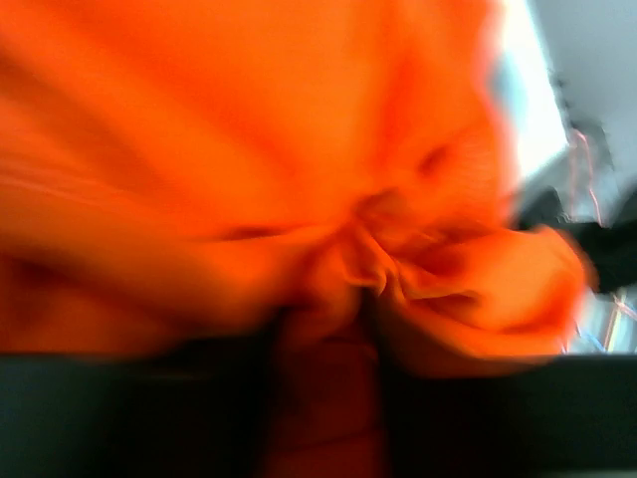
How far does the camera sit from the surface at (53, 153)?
About 3.2 inches from the camera.
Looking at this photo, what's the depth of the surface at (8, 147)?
About 3.0 inches from the camera.
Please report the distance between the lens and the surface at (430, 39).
4.5 inches, roughly.
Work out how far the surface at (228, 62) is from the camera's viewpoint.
3.7 inches, roughly.
